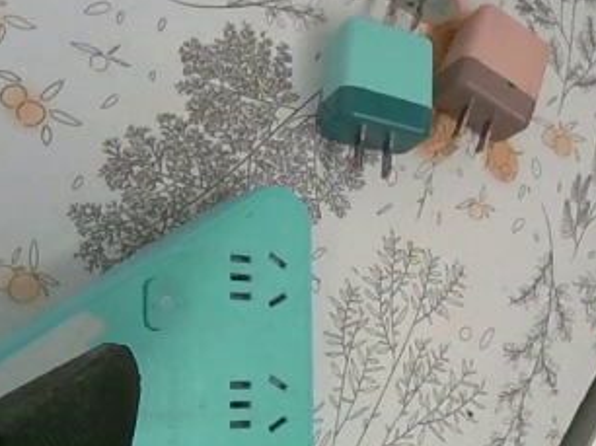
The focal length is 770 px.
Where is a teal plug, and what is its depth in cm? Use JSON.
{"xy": [376, 65], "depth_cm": 30.1}
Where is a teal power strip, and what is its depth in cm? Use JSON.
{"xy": [211, 312], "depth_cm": 24.6}
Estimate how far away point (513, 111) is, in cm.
32.8
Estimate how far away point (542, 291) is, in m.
0.354
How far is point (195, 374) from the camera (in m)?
0.240
